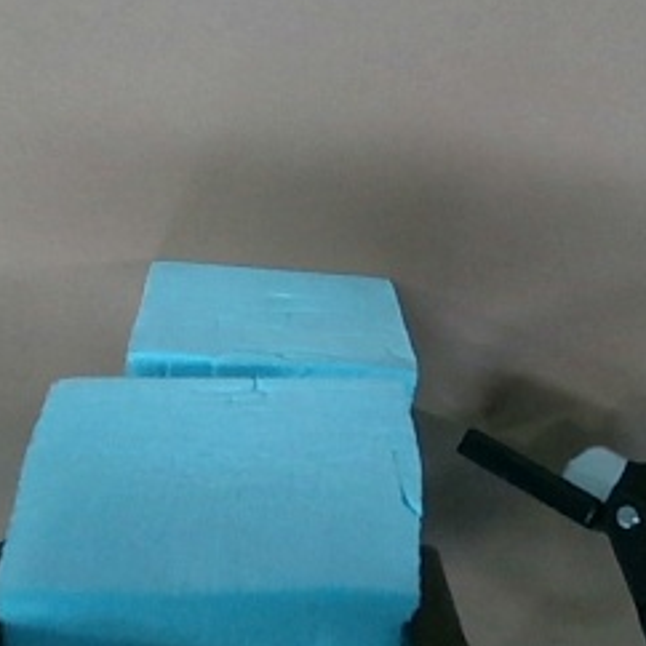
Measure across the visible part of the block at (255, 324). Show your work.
Real size ≈ 6.0 cm
Endpoints: (140, 317), (407, 335)
Apparent size = √((407 − 140)² + (335 − 317)²) = 268 px
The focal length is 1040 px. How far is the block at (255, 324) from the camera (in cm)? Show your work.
Distance from the camera = focal length × real size ÷ apparent size = 1040 × 6.0 ÷ 268 = 23.3 cm
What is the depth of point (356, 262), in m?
0.27
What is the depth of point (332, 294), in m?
0.25
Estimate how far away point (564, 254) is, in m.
0.27
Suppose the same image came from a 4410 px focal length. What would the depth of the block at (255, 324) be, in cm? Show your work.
Distance from the camera = focal length × real size ÷ apparent size = 4410 × 6.0 ÷ 268 = 98.7 cm
